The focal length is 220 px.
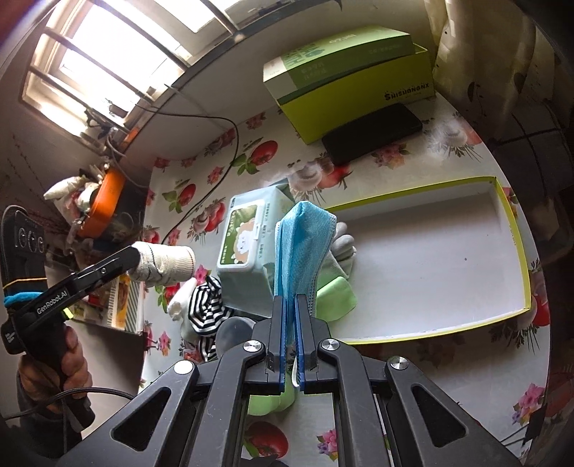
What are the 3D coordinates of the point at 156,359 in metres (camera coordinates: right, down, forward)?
(-0.305, 0.269, 0.398)

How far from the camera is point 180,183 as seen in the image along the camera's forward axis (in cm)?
57.0

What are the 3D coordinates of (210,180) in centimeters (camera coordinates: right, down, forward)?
(-18.5, -15.5, 50.0)

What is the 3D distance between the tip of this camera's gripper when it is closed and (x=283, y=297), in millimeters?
16

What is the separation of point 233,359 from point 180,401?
0.028 m

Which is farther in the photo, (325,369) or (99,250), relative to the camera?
(99,250)

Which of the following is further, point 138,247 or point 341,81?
point 341,81

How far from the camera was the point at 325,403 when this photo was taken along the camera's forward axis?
210 millimetres

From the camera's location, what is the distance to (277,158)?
398 mm

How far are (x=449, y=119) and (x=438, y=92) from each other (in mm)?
87

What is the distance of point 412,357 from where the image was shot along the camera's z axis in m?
0.184

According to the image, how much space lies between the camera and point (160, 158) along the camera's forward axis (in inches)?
21.97

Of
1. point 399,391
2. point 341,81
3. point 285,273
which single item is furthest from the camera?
point 341,81

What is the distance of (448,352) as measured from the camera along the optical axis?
164 mm

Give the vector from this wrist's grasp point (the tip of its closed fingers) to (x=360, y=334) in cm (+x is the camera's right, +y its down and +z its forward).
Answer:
(8.1, 6.3, 9.1)

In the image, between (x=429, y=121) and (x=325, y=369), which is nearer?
(x=325, y=369)

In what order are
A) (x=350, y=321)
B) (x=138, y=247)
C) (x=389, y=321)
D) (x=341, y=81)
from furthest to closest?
1. (x=341, y=81)
2. (x=350, y=321)
3. (x=389, y=321)
4. (x=138, y=247)

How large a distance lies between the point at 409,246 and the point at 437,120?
0.225 meters

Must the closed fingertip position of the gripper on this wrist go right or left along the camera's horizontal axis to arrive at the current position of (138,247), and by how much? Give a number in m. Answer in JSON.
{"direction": "left", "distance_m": 0.141}

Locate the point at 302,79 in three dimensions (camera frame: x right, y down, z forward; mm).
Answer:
(23, -238, 253)

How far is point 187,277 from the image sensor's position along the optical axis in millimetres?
229

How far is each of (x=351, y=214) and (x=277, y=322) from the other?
0.669 feet

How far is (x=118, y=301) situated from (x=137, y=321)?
0.221m

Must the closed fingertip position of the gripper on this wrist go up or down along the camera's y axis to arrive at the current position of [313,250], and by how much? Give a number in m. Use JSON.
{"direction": "up", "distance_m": 0.033}

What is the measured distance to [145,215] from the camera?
51.6 centimetres

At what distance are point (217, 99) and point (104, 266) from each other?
0.466 meters

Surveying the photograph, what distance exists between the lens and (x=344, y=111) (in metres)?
0.309
